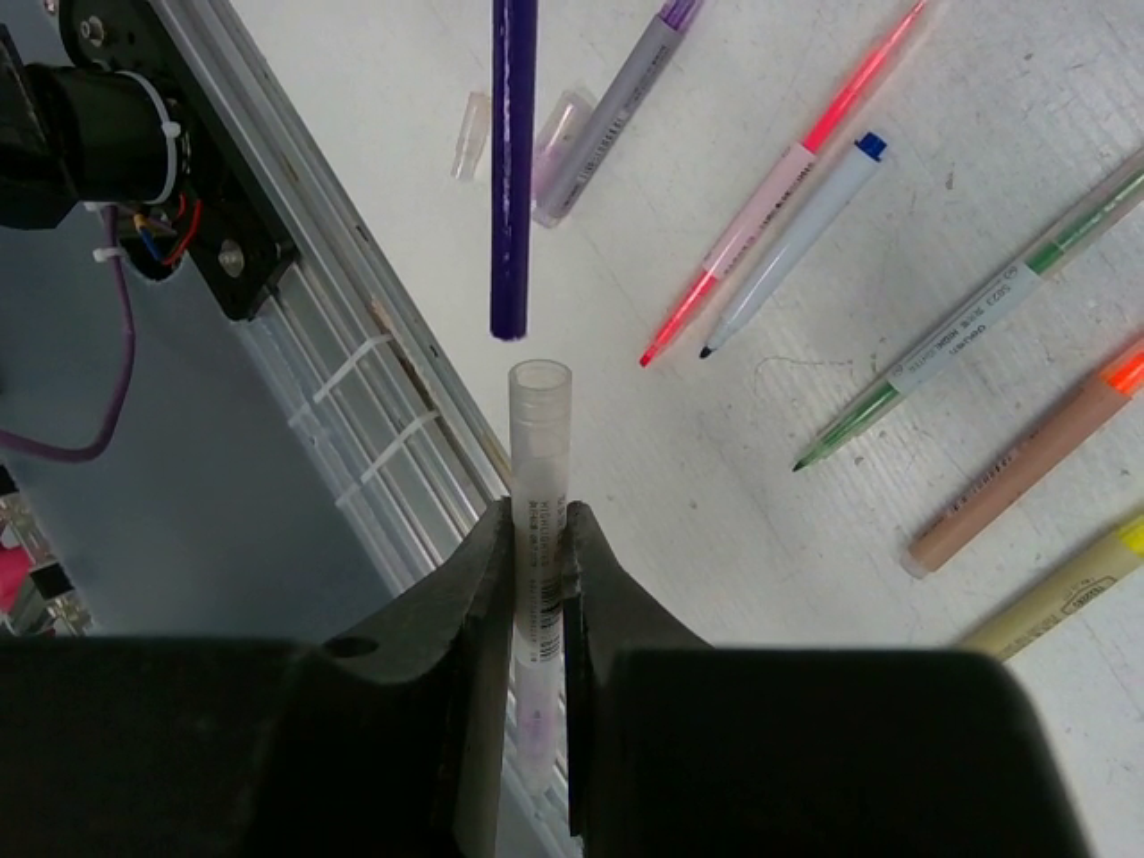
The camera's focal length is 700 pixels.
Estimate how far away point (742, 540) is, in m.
0.27
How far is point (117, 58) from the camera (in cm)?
38.1
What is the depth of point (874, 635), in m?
0.25
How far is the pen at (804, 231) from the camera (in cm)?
21.7
